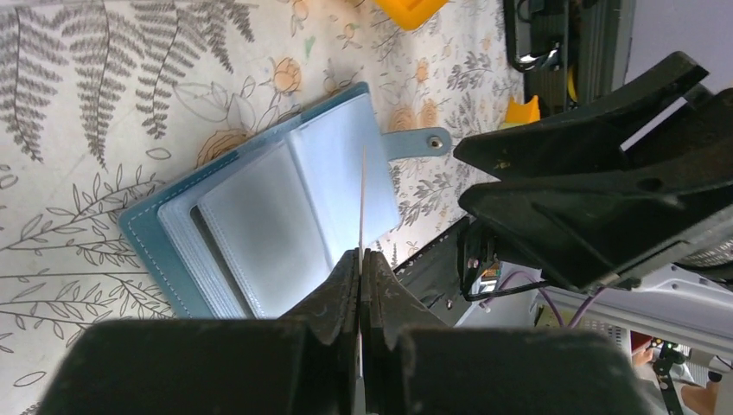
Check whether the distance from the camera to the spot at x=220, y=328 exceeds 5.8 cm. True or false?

False.

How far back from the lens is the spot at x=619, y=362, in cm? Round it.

Roughly 3 cm.

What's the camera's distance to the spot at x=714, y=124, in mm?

Depth: 168 mm.

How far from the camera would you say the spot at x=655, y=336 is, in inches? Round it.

About 26 in.

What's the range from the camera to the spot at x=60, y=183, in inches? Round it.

Its depth is about 5 in.

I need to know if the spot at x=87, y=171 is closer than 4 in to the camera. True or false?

False.

